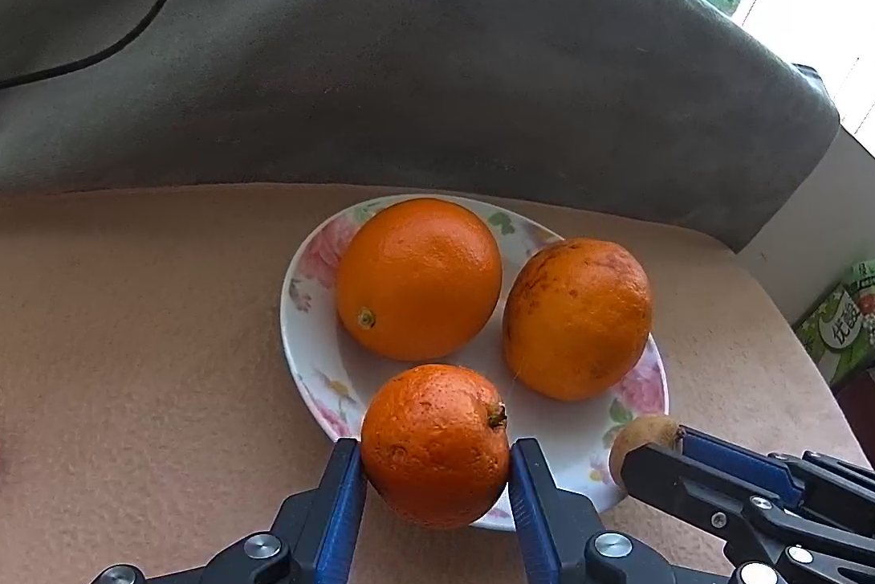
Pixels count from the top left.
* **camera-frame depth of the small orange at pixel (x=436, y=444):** 103mm
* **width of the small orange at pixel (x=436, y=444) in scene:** 34mm
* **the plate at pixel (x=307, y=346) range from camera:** 176mm
